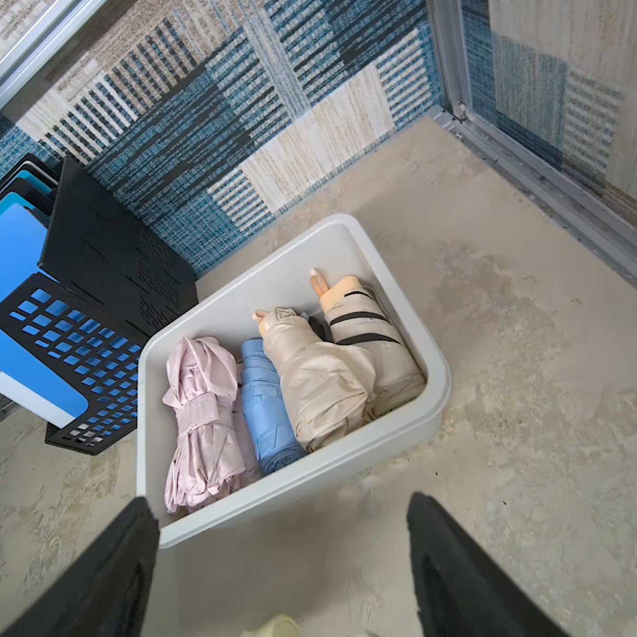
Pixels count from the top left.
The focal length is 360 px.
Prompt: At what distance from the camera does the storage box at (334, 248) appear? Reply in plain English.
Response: In camera coordinates, the storage box at (334, 248) has a depth of 39.6cm.

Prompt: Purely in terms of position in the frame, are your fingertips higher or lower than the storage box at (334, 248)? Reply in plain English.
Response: In the frame, the fingertips appear lower than the storage box at (334, 248).

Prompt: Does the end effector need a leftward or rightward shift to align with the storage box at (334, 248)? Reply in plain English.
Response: For alignment with the storage box at (334, 248), the direction of travel is right.

